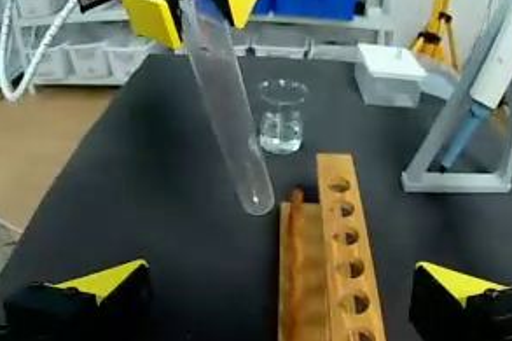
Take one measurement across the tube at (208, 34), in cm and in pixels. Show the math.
True size ≈ 1.9 cm
Opposite edges: (183, 41), (229, 29)
Size in the image = √((229 - 183)² + (41 - 29)²) = 48 px
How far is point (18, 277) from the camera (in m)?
0.295
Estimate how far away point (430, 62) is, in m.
0.731
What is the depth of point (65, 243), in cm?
34.3
